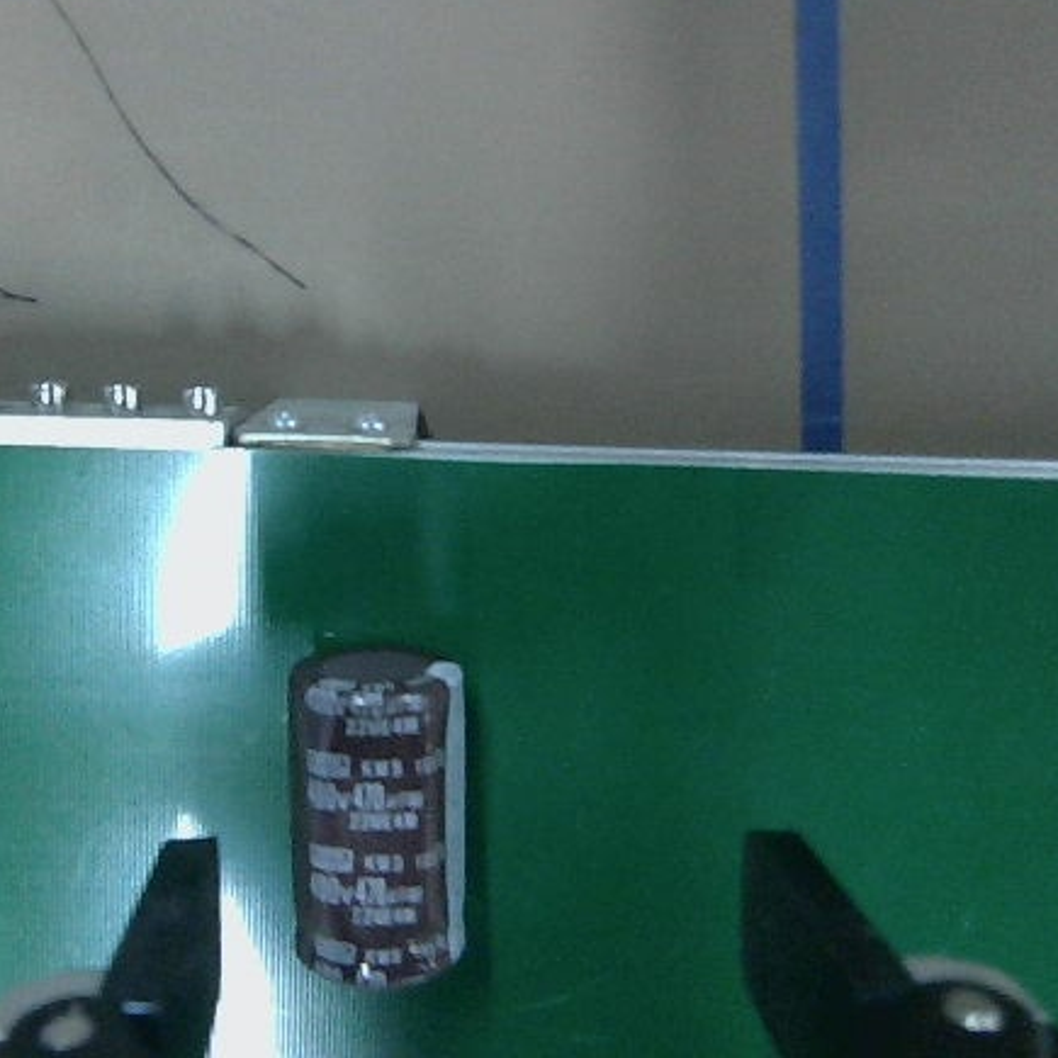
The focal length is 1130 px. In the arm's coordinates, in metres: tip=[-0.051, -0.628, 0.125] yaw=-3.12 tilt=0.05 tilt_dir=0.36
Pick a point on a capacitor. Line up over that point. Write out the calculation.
Capacitor: at (378, 777)
Where the gripper would land: (469, 760)
Error right in the image ≈ -0.016 m
Error up in the image ≈ 0.000 m
Image right, in the arm's axes = (cos(yaw), sin(yaw)) = (cos(-3.12), sin(-3.12)) = (-1.000, -0.022)
Image up, in the arm's axes = (-sin(yaw), cos(yaw)) = (0.022, -1.000)
Move = error right · image right + error up · image up = -0.016 · (-1.000, -0.022) + 0.000 · (0.022, -1.000) = (0.016, 0.000) m
Goal = tip + move = (-0.051, -0.628) + (0.016, 0.000) = (-0.035, -0.628) m
Distance to move = √(0.016² + 0.000²) = 0.016 m
Lined up before moving (within 0.02 m)? 0.016 < 0.02, so yes
